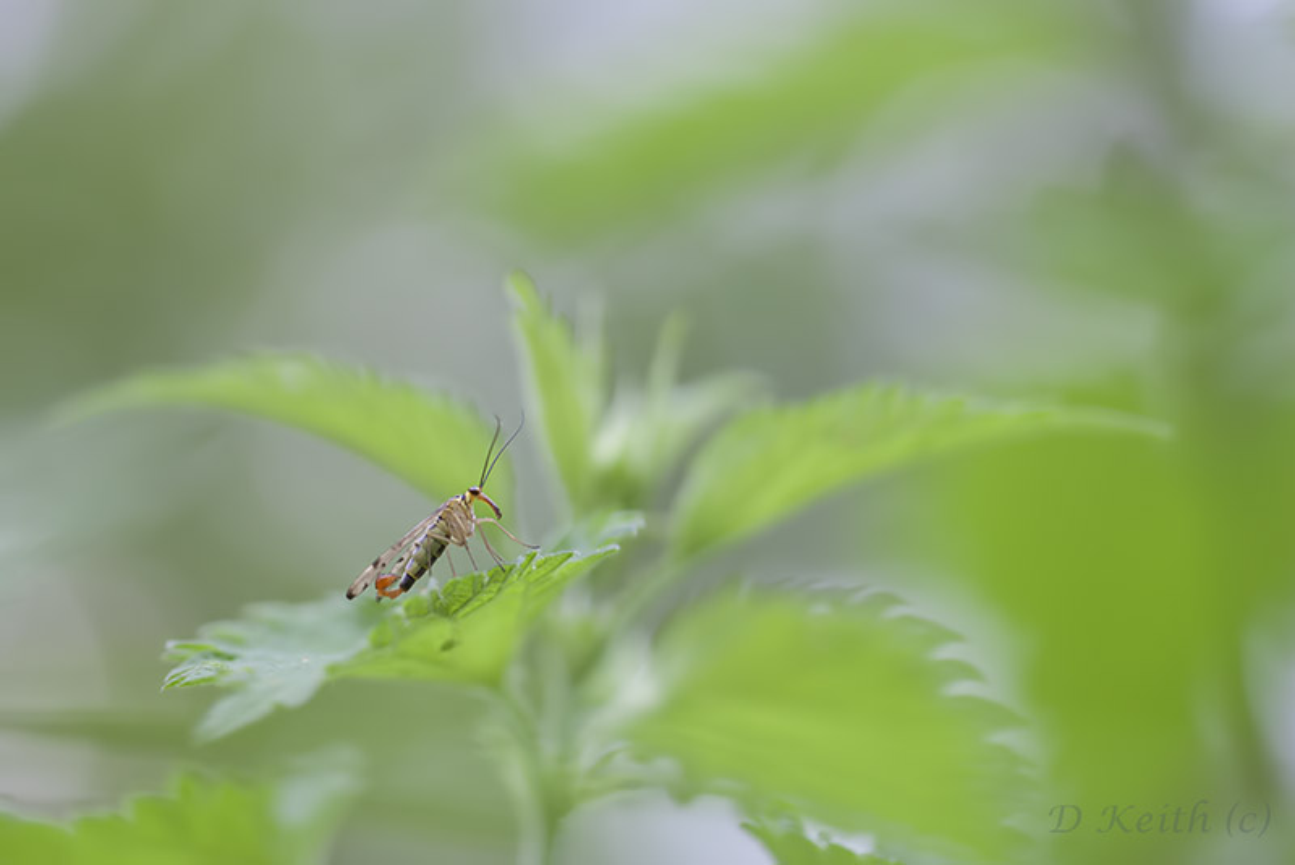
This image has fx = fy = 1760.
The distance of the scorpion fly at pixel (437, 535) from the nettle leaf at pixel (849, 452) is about 40 mm.
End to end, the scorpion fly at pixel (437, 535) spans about 23 mm.
